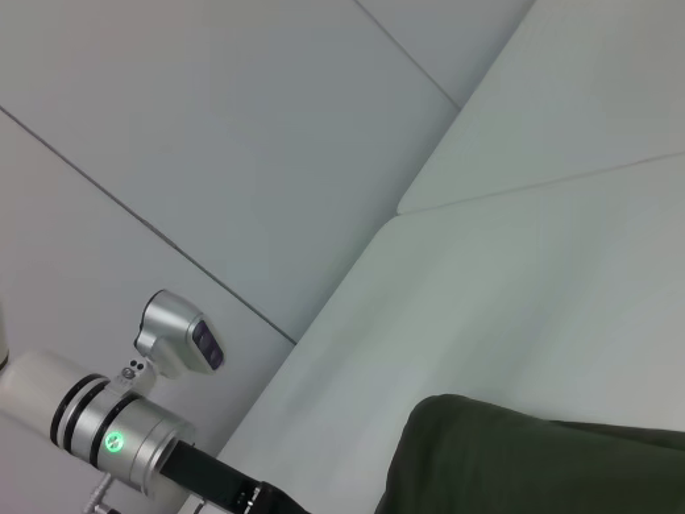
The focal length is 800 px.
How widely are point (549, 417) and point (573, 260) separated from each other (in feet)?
0.49

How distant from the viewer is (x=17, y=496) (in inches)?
33.55

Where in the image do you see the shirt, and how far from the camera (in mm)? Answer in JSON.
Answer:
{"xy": [590, 498], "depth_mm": 414}

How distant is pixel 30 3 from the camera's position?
86.6cm

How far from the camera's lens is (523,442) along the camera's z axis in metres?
0.48

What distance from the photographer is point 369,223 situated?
1.04m

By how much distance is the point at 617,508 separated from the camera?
0.40 meters

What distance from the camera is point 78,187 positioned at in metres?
0.89

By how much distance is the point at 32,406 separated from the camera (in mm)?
540

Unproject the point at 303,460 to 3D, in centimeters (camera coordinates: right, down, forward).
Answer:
(-3.6, 18.9, 74.1)

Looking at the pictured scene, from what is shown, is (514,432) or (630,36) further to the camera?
(630,36)

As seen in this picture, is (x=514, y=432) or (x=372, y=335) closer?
(x=514, y=432)

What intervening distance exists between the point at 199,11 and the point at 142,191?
0.22 meters

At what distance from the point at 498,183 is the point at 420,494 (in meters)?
0.39

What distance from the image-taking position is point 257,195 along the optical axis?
0.97m

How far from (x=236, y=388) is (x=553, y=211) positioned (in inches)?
18.02

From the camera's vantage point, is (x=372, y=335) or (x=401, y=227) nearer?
(x=372, y=335)

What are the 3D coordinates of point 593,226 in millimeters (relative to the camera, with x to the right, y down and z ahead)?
(195, -24, 617)
